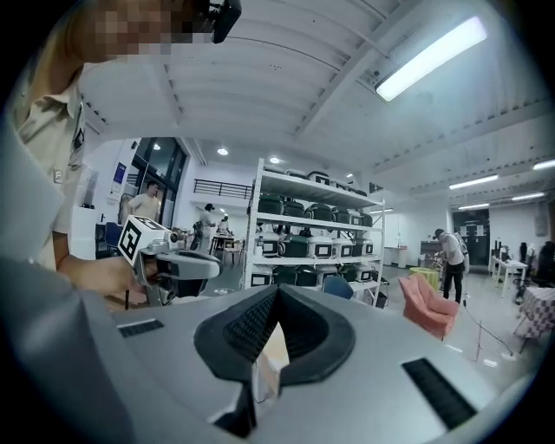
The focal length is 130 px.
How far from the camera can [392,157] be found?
199.2 centimetres

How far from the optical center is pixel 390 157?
200.8 centimetres

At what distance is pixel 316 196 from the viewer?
182.7cm

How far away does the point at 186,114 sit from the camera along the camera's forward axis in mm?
1437

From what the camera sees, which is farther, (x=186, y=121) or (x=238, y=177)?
(x=238, y=177)

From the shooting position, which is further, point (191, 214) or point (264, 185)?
point (191, 214)

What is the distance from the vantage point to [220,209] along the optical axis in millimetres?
6341

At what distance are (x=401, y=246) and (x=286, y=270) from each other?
514.8 cm

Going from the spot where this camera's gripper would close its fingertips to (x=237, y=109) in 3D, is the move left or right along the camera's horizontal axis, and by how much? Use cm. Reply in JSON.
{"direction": "left", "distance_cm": 59.8}

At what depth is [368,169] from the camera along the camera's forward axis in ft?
8.026

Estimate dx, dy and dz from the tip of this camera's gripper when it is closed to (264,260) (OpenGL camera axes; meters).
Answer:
(-0.134, -0.326, -1.082)

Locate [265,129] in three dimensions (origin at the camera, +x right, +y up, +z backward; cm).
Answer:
(-22.6, 144.0, -183.3)

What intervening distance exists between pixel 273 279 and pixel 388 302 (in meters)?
2.627

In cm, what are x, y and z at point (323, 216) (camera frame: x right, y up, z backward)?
(53.6, 4.7, -158.4)

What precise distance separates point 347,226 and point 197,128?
253.1 centimetres

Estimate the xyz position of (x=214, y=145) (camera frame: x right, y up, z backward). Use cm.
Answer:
(-299.9, 343.9, -516.0)

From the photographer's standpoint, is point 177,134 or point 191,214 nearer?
point 177,134

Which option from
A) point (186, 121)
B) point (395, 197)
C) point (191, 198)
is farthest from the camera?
point (191, 198)

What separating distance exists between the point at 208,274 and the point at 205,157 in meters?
7.940

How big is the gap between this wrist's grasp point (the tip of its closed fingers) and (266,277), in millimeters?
1355

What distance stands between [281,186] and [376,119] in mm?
1693

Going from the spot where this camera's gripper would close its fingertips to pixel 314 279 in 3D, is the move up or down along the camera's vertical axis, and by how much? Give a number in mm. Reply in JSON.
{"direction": "down", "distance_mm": 688}

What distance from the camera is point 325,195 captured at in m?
1.713

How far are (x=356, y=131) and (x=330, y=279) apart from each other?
86.30 inches

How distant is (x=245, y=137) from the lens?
69.77 inches

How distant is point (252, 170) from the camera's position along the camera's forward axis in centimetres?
705.4

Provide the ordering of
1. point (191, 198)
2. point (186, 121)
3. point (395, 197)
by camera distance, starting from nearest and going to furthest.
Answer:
point (186, 121), point (395, 197), point (191, 198)
